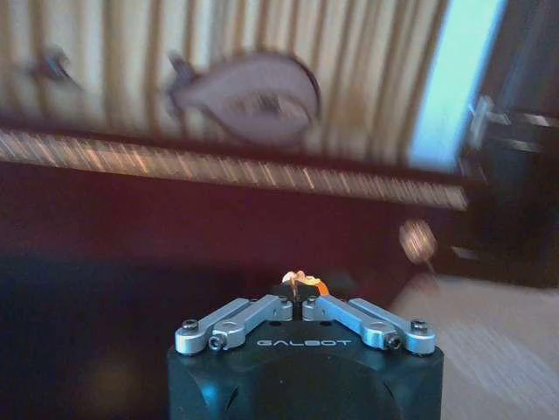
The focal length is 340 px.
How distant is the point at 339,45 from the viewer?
94.36 inches

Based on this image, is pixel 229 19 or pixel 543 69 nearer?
pixel 543 69

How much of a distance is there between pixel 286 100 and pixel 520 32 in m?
1.15

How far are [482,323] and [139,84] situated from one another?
2419mm

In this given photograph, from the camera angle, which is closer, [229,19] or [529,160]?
[529,160]

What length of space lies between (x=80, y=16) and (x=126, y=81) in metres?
0.43

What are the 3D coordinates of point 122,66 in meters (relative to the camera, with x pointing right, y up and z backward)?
(-0.995, 0.949, -2.205)

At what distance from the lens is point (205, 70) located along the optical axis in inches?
71.61

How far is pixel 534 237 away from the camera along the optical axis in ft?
6.36

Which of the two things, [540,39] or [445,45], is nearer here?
[540,39]

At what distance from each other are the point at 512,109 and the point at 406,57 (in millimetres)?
1058

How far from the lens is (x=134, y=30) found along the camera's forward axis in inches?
84.46

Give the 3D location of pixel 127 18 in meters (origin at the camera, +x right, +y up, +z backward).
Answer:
(-0.934, 1.213, -2.126)

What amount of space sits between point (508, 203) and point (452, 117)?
0.57 m

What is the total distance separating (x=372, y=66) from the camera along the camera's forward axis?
249.5 centimetres

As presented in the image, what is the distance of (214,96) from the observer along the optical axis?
1.79 metres

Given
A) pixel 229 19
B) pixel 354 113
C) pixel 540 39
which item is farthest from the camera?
pixel 354 113

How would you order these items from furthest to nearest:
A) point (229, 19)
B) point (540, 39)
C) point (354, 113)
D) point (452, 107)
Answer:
1. point (354, 113)
2. point (229, 19)
3. point (452, 107)
4. point (540, 39)

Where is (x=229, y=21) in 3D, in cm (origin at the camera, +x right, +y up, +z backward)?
(-30.7, 125.5, -223.7)

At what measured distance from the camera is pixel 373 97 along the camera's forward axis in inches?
99.40

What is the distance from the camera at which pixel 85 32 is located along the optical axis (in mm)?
2100

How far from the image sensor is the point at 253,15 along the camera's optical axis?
2244 mm

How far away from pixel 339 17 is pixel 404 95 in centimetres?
76.8
